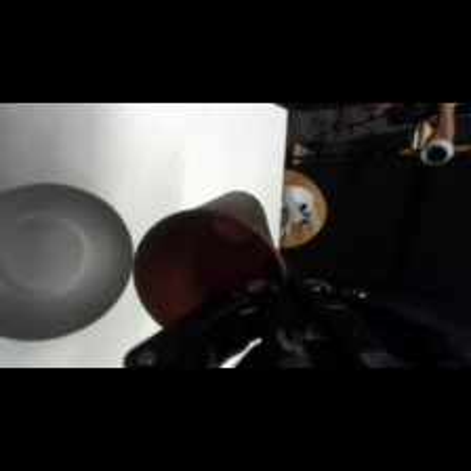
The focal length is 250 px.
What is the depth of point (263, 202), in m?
0.578
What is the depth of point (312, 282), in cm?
12.9
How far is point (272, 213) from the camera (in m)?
0.602
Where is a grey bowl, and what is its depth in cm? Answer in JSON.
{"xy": [66, 255], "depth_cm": 32.4}
